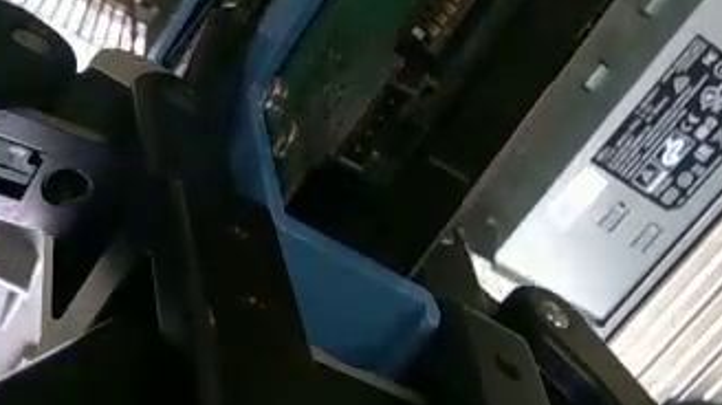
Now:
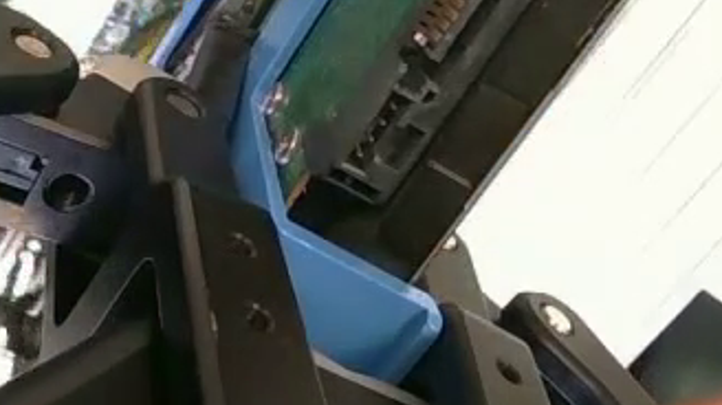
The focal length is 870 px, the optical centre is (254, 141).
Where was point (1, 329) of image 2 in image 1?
hidden
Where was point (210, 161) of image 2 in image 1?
on the gripper
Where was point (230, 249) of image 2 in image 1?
on the gripper
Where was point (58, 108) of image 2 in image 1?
on the gripper
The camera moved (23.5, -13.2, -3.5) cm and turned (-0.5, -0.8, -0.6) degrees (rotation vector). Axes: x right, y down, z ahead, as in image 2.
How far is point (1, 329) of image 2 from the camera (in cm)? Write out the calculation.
In image 1: hidden, so can't triangulate
Depth by eye: about 51.9 cm
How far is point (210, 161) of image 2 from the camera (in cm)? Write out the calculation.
In image 1: it moves with the camera, so can't triangulate
Depth by eye: about 10.3 cm
